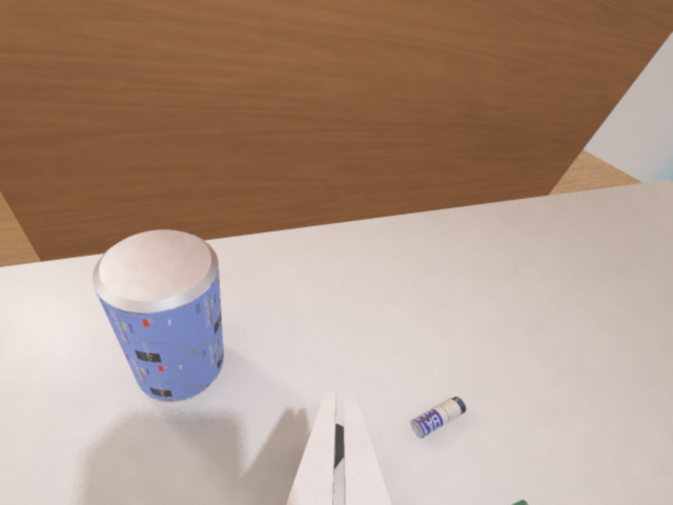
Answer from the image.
Is the battery at (439,417) nearer the camera than the can at (164,310), or is it the reverse?

That's the can.

How much depth separates the surface at (197,275) from the surface at (407,152) (metres)? Round it.

0.58 meters.

Tell me if the surface at (47,285) is beyond 0.1 meters from the camera. Answer yes or no.

yes

I need to know which is nearer the camera, the surface at (47,86) or the surface at (406,425).

The surface at (406,425), I think.

The battery at (439,417) to the can at (164,310), how far (metres)? Round it.

~0.23 meters

Could you estimate how far the surface at (157,321) is from the camera (metres)? Round it.

Around 0.18 meters.

Find the real distance, not the image one, between the surface at (407,152) and the surface at (47,86). Measure in metres. Round it.

roughly 0.64 meters

is the surface at (645,439) further away than 0.1 meters from cam
Answer yes or no.

yes

